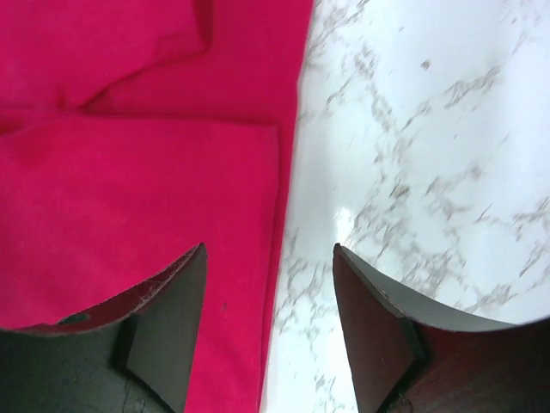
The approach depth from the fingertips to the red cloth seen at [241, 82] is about 119 millimetres.
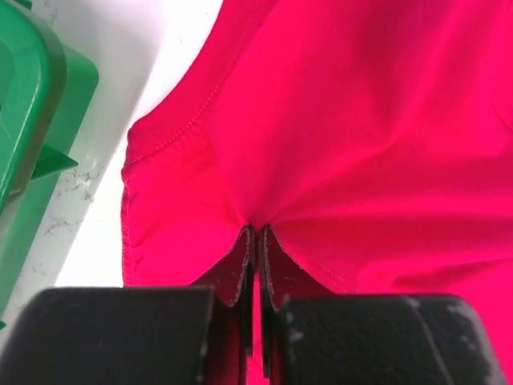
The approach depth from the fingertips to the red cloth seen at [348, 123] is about 36 millimetres.
